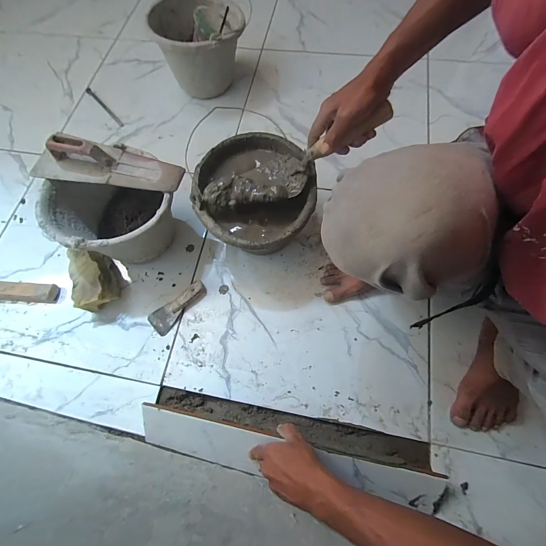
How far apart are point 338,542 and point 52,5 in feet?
6.161

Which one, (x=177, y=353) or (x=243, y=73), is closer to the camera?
(x=177, y=353)

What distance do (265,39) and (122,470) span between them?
3.760ft

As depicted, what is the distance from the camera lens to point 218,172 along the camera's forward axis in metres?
0.570

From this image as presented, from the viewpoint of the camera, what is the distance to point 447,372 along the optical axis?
515mm

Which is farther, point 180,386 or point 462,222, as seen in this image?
point 180,386

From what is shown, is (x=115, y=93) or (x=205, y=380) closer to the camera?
(x=205, y=380)

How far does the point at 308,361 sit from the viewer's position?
1.753 ft

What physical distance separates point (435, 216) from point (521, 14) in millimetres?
183

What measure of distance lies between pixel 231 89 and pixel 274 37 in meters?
0.253

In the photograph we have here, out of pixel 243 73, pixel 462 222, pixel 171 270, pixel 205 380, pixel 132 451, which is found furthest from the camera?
pixel 243 73

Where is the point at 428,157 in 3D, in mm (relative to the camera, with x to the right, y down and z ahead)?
(116, -86, 201)

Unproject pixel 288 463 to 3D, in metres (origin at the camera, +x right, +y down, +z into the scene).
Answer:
(0.021, 0.257, 0.366)

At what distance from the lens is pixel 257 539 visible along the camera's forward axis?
0.921ft

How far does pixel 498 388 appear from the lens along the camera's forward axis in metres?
0.474

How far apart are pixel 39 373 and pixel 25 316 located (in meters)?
0.134

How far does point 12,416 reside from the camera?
0.441 metres

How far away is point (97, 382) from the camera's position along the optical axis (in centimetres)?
53.9

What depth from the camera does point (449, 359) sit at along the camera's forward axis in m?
0.521

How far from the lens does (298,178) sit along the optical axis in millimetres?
469

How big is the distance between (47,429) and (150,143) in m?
0.683

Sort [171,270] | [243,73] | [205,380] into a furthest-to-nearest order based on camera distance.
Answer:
1. [243,73]
2. [171,270]
3. [205,380]

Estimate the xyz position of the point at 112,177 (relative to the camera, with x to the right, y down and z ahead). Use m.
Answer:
(-0.294, -0.175, 0.497)
